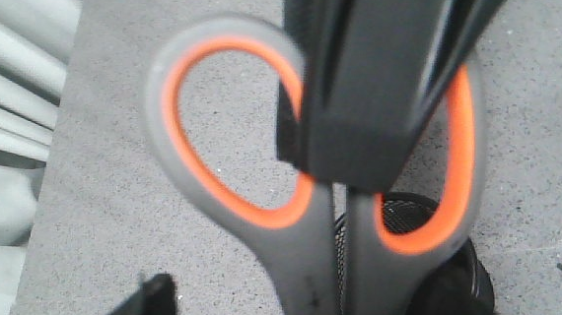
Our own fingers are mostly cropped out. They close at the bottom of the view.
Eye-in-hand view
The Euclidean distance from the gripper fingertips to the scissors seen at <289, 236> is 27 mm.
